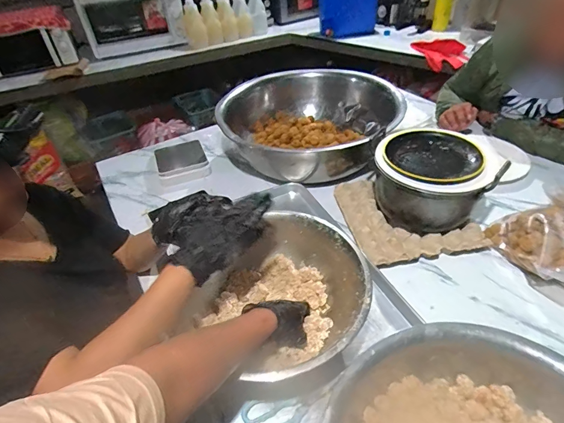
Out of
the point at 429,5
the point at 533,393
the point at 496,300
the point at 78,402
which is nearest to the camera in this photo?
the point at 78,402

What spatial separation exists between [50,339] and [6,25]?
2234 mm

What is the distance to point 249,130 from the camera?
1297 mm

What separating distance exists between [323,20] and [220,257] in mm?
2127

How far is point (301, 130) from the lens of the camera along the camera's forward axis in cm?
122.6

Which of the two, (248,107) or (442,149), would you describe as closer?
(442,149)

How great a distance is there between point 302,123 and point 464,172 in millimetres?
651

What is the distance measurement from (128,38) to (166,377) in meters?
2.574

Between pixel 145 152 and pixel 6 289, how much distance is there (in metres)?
0.765

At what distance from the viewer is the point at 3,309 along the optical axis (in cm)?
57.4

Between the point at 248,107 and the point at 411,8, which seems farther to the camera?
the point at 411,8

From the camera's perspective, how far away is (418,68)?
233.3 centimetres

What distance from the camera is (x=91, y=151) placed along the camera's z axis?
228.9 cm

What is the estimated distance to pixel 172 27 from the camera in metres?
2.244

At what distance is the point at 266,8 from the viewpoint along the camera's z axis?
2.547 meters

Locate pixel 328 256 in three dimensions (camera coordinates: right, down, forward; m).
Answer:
(0.096, 0.094, 0.733)

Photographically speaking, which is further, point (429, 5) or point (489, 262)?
point (429, 5)

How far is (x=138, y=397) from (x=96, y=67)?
2.423 m

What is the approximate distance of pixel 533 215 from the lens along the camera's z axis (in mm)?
758

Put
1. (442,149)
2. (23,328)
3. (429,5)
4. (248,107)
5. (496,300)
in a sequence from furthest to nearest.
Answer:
(429,5), (248,107), (442,149), (496,300), (23,328)

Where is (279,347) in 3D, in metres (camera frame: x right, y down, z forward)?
(-0.005, 0.227, 0.593)

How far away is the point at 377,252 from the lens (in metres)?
0.774

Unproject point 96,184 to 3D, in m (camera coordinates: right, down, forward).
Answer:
(-1.201, -0.173, 2.304)
